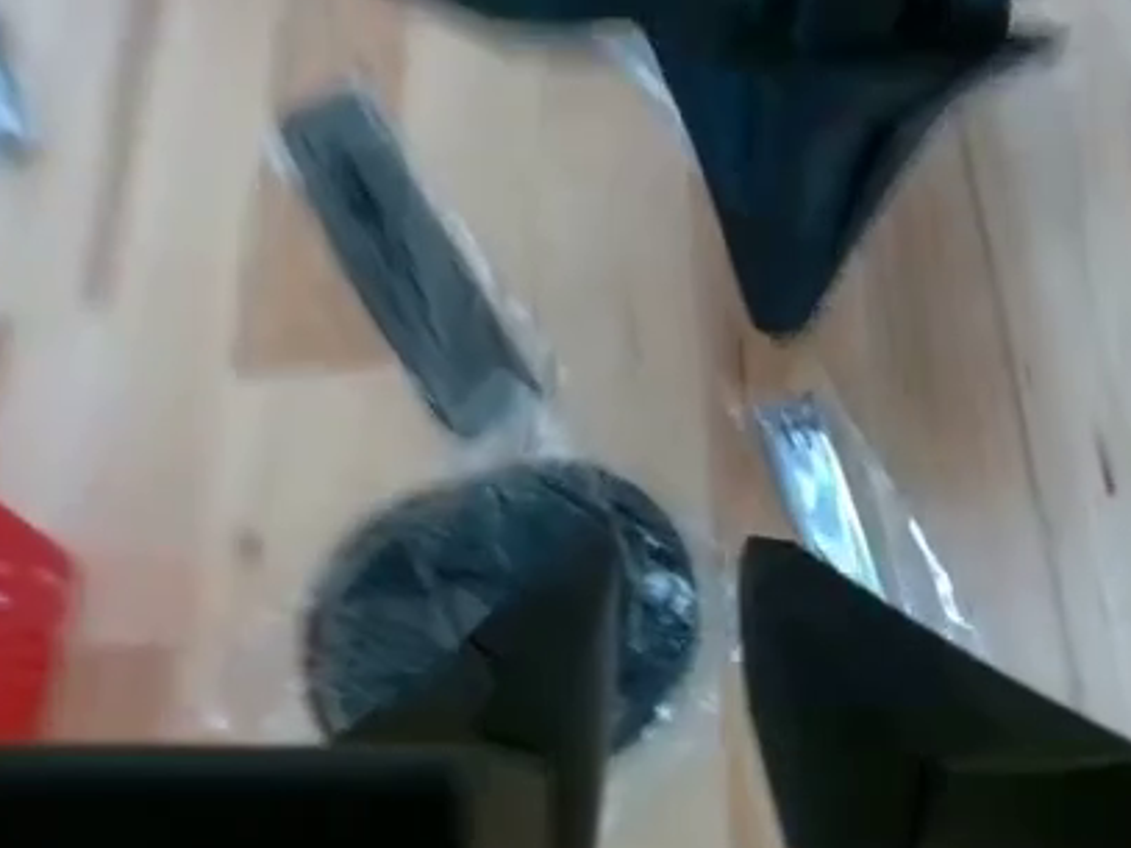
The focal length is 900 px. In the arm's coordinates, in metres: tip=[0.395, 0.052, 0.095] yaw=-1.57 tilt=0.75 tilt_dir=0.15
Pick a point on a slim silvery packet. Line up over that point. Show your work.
Slim silvery packet: at (832, 507)
Going straight down, the gripper lands at: (703, 662)
Error right in the image ≈ 0.033 m
Error up in the image ≈ 0.036 m
Image right, in the arm's axes = (cos(yaw), sin(yaw)) = (cos(-1.57), sin(-1.57)) = (0.001, -1.000)
Image up, in the arm's axes = (-sin(yaw), cos(yaw)) = (1.000, 0.001)
Move = error right * image right + error up * image up = 0.033 * (0.001, -1.000) + 0.036 * (1.000, 0.001) = (0.036, -0.033) m
New position = tip + move = (0.395, 0.052) + (0.036, -0.033) = (0.431, 0.019) m
Distance to move = sqrt(0.036^2 + (-0.033)^2) = 0.049 m
Lined up already (within 0.02 m)? 0.049 >= 0.02, so no
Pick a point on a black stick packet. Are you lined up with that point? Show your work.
Black stick packet: at (409, 257)
Going straight down, the gripper lands at: (703, 662)
Error right in the image ≈ -0.079 m
Error up in the image ≈ 0.113 m
Image right, in the arm's axes = (cos(yaw), sin(yaw)) = (cos(-1.57), sin(-1.57)) = (0.001, -1.000)
Image up, in the arm's axes = (-sin(yaw), cos(yaw)) = (1.000, 0.001)
Move = error right * image right + error up * image up = -0.079 * (0.001, -1.000) + 0.113 * (1.000, 0.001) = (0.113, 0.079) m
New position = tip + move = (0.395, 0.052) + (0.113, 0.079) = (0.508, 0.131) m
Distance to move = sqrt(0.113^2 + 0.079^2) = 0.138 m
Lined up (within 0.02 m)? 0.138 >= 0.02, so no
